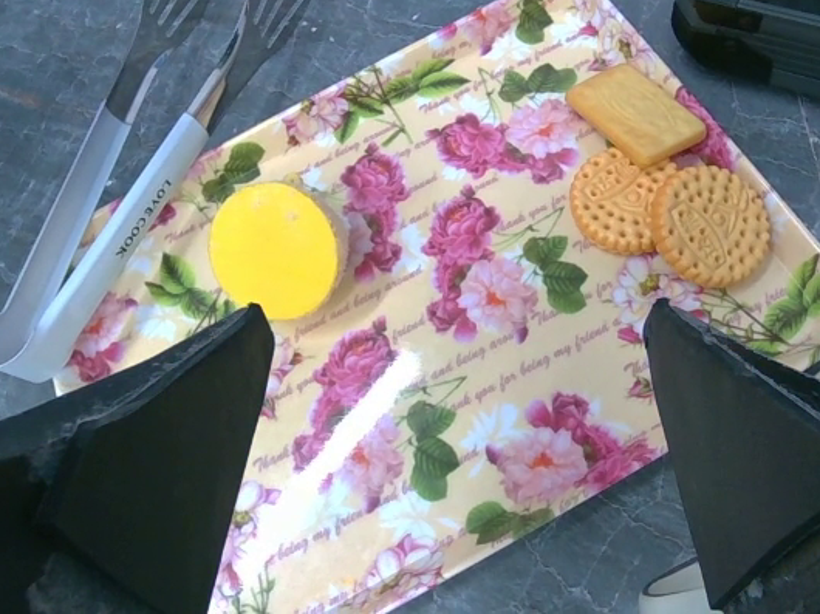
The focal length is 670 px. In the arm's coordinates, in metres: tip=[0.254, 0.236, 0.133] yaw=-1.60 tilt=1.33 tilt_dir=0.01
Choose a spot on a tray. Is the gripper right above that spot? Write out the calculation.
Tray: at (460, 413)
Going straight down, the gripper lands at: (506, 420)
Error right in the picture ~ -0.018 m
Error up in the picture ~ 0.002 m
Picture right, in the arm's axes = (cos(yaw), sin(yaw)) = (cos(-1.60), sin(-1.60)) = (-0.029, -1.000)
Picture up, in the arm's axes = (-sin(yaw), cos(yaw)) = (1.000, -0.029)
Move = error right * picture right + error up * picture up = -0.018 * (-0.029, -1.000) + 0.002 * (1.000, -0.029) = (0.003, 0.018) m
Target = tip + move = (0.254, 0.236) + (0.003, 0.018) = (0.257, 0.254) m
Distance to move = sqrt(0.003**2 + 0.018**2) = 0.018 m
Lined up (within 0.02 m)? 0.018 < 0.02, so yes
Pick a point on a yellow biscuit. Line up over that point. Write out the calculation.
Yellow biscuit: at (619, 102)
Going straight down, the gripper lands at: (506, 420)
Error right in the picture ~ 0.054 m
Error up in the picture ~ 0.130 m
Picture right, in the arm's axes = (cos(yaw), sin(yaw)) = (cos(-1.60), sin(-1.60)) = (-0.029, -1.000)
Picture up, in the arm's axes = (-sin(yaw), cos(yaw)) = (1.000, -0.029)
Move = error right * picture right + error up * picture up = 0.054 * (-0.029, -1.000) + 0.130 * (1.000, -0.029) = (0.128, -0.058) m
Target = tip + move = (0.254, 0.236) + (0.128, -0.058) = (0.382, 0.178) m
Distance to move = sqrt(0.128**2 + (-0.058)**2) = 0.141 m
Lined up to begin with (within 0.02 m)? 0.141 >= 0.02, so no
